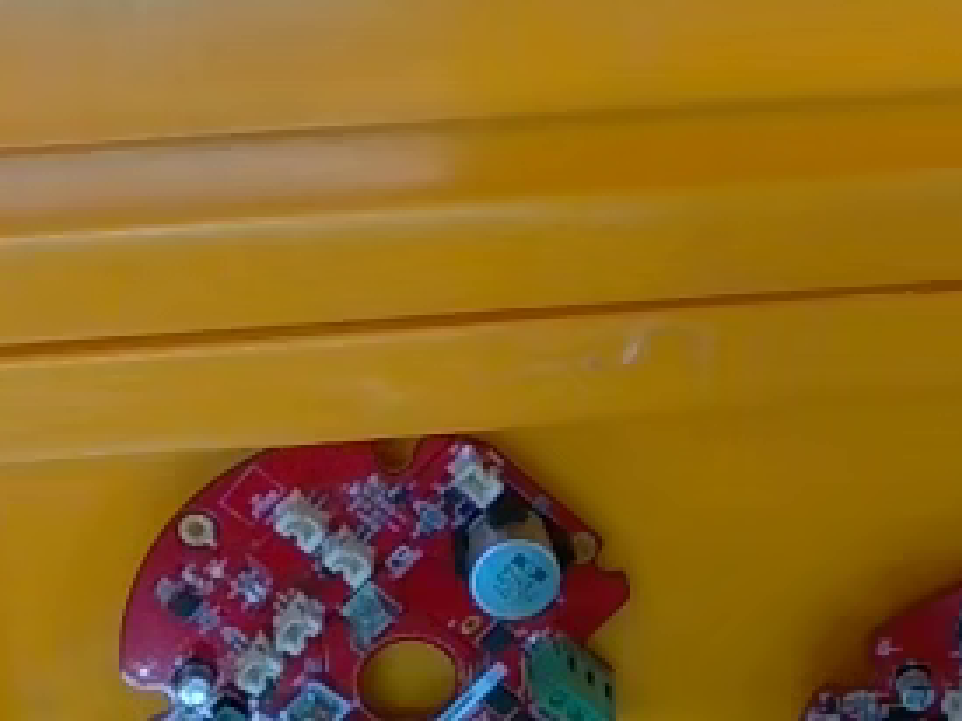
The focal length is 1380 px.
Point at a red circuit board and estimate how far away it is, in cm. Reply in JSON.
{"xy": [222, 579], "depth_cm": 24.9}
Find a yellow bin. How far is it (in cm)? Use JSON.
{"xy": [834, 43], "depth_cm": 23.5}
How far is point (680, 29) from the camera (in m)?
0.23
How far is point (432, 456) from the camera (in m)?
0.24
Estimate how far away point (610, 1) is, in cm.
23.1
